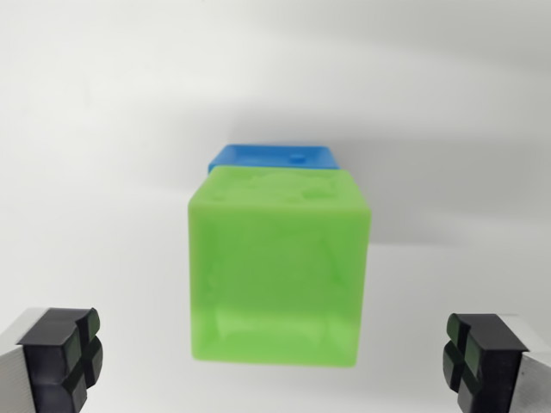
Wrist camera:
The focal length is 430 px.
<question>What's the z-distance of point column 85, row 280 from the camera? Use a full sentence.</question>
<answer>Point column 85, row 280 sits 25.0cm from the camera.</answer>
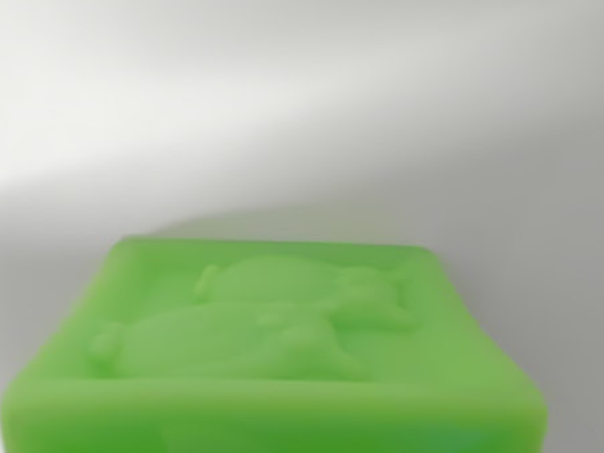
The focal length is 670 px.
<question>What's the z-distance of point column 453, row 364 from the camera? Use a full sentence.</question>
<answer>Point column 453, row 364 sits 7.9cm from the camera.</answer>
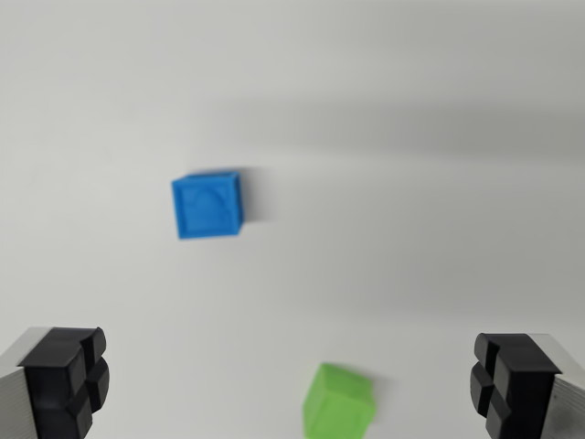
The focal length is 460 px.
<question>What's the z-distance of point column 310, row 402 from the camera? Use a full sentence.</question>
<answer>Point column 310, row 402 sits 47.6cm from the camera.</answer>
